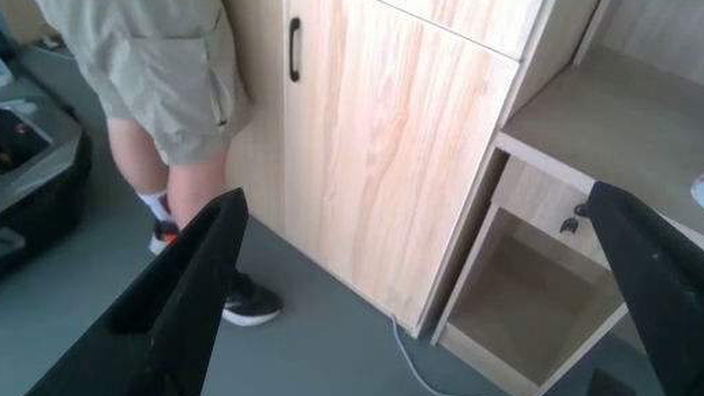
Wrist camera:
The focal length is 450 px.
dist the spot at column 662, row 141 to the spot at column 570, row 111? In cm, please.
13.6 cm
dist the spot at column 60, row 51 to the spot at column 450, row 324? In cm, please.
152.0 cm
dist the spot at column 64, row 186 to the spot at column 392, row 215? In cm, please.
75.4 cm
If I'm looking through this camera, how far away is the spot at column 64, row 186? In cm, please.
105.0 cm
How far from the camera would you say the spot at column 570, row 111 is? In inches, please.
26.5 in
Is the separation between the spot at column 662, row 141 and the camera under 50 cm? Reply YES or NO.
NO
